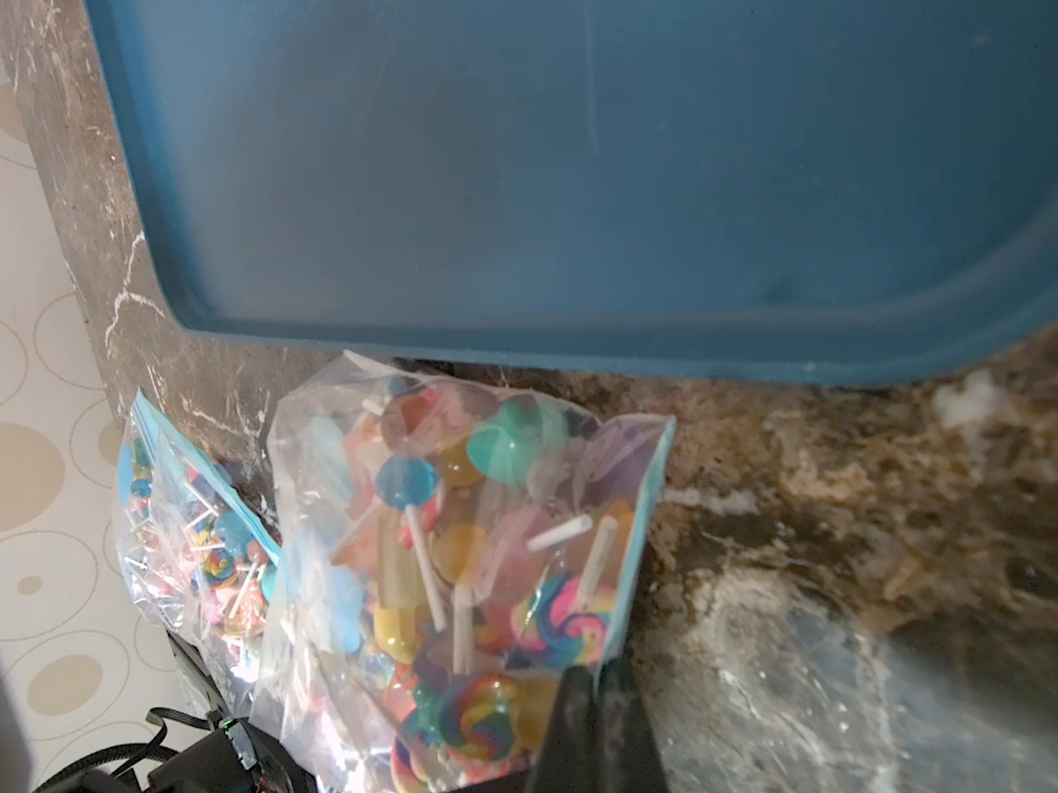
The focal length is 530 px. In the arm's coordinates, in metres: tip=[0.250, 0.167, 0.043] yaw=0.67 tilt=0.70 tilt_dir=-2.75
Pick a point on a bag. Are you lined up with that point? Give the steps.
Bag: pixel (465, 504)
Where the gripper would land if lowered straight down: (695, 591)
Gap right in the picture ~ -0.049 m
Gap up in the picture ~ 0.014 m
Picture right, in the arm's axes = (cos(yaw), sin(yaw)) = (cos(0.67), sin(0.67)) = (0.784, 0.621)
Picture up, in the arm's axes = (-sin(yaw), cos(yaw)) = (-0.621, 0.784)
Move = gap right * picture right + gap up * picture up = -0.049 * (0.784, 0.621) + 0.014 * (-0.621, 0.784) = (-0.047, -0.019) m
Target = tip + move = (0.250, 0.167) + (-0.047, -0.019) = (0.203, 0.148) m
Length of the move = sqrt((-0.047)**2 + (-0.019)**2) = 0.051 m
Lined up (within 0.02 m)? 0.051 >= 0.02, so no
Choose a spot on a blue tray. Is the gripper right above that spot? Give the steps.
Blue tray: pixel (803, 147)
Where the gripper would land if lowered straight down: (695, 591)
Gap right in the picture ~ 0.016 m
Gap up in the picture ~ 0.085 m
Picture right, in the arm's axes = (cos(yaw), sin(yaw)) = (cos(0.67), sin(0.67)) = (0.784, 0.621)
Picture up, in the arm's axes = (-sin(yaw), cos(yaw)) = (-0.621, 0.784)
Move = gap right * picture right + gap up * picture up = 0.016 * (0.784, 0.621) + 0.085 * (-0.621, 0.784) = (-0.040, 0.077) m
Target = tip + move = (0.250, 0.167) + (-0.040, 0.077) = (0.210, 0.244) m
Length of the move = sqrt((-0.040)**2 + 0.077**2) = 0.087 m
Lined up (within 0.02 m)? 0.087 >= 0.02, so no
